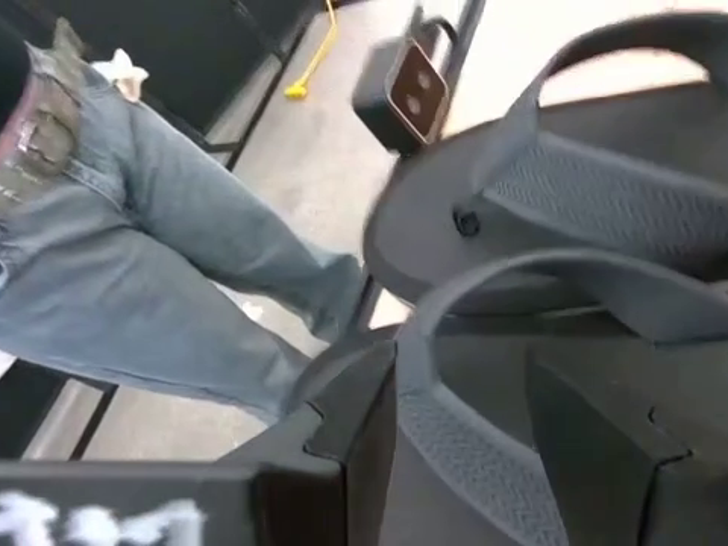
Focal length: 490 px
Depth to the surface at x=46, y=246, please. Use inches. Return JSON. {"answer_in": 21.6}
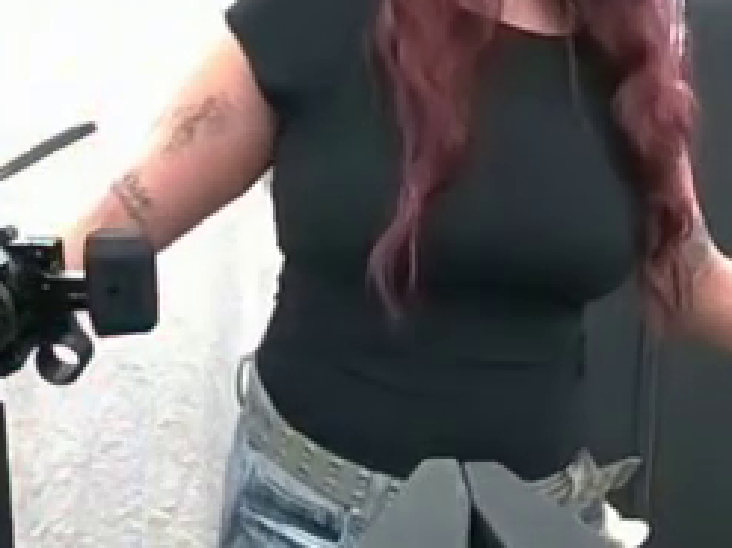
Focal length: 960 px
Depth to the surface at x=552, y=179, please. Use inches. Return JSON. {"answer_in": 27.3}
